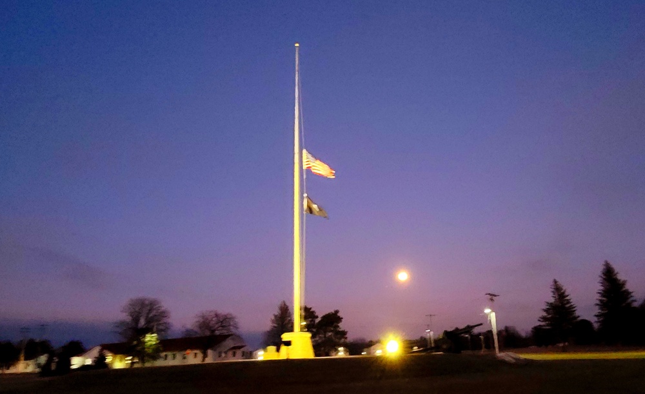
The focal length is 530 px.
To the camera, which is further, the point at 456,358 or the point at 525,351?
the point at 525,351

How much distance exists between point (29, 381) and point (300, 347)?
5.96m

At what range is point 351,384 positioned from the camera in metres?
8.47

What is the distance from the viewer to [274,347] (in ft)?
45.3

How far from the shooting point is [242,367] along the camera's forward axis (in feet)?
30.7

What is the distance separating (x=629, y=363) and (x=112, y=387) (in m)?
13.3

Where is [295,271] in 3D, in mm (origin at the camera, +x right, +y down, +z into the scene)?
(-719, 1962, 13789)

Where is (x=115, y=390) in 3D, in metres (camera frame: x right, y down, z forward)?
(-3.27, 3.06, 8.32)

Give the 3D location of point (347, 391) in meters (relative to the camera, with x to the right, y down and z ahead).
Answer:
(0.39, 2.95, 8.00)

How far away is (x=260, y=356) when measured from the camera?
1526 cm

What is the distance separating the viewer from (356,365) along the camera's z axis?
32.0 feet

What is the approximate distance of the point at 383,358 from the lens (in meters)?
10.6

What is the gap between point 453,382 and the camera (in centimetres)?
878

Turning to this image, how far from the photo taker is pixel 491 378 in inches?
371

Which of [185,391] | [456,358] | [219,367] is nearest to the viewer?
[185,391]

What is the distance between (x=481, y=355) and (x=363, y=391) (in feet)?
17.2

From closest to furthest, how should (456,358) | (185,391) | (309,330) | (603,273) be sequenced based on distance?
(185,391) → (456,358) → (309,330) → (603,273)

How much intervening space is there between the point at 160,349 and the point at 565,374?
43.5 metres

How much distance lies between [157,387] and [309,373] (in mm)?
2530

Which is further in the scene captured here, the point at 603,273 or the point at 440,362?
the point at 603,273

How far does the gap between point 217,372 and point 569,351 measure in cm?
4669

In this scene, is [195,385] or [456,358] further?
[456,358]

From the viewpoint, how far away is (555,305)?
74.3 meters
